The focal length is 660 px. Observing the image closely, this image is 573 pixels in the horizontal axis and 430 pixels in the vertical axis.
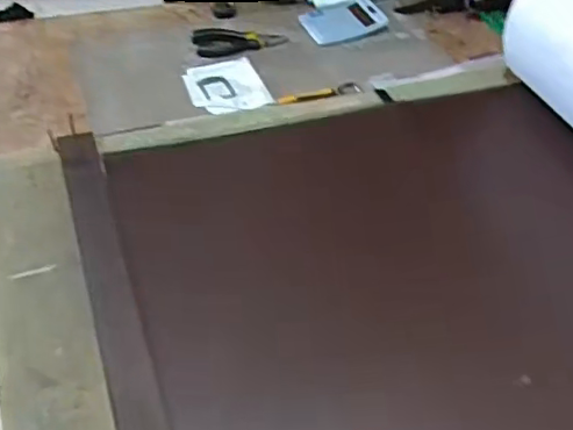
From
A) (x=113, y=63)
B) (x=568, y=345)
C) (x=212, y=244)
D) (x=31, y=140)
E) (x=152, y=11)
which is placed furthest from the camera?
(x=152, y=11)

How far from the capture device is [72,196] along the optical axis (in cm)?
78.1

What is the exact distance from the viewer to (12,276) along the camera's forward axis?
0.69m

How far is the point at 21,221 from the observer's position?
753mm

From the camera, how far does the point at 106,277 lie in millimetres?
700

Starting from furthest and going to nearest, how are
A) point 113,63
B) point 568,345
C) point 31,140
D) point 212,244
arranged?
point 113,63 → point 31,140 → point 212,244 → point 568,345

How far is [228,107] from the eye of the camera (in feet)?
3.17

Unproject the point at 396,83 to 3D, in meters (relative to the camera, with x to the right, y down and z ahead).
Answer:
(0.169, -0.202, 1.002)

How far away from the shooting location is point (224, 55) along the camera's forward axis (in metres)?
1.05

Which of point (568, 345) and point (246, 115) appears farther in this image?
point (246, 115)

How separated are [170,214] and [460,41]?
0.66 meters

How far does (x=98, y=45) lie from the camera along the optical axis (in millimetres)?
1043

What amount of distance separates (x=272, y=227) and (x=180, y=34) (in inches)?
18.30

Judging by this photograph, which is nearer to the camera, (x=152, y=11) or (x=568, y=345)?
(x=568, y=345)

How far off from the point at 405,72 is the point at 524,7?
10.00 inches

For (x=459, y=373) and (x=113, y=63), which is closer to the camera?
(x=459, y=373)

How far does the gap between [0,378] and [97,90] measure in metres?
0.50

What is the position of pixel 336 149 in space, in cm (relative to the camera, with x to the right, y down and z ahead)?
(6.5, -8.5, 85.2)

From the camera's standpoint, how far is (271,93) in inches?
39.28

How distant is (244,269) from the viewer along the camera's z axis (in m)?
0.73

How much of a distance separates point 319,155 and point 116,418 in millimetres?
404

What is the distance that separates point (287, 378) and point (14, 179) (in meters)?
0.42

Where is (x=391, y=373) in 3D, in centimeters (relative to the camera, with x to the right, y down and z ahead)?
(11.1, 16.9, 69.5)
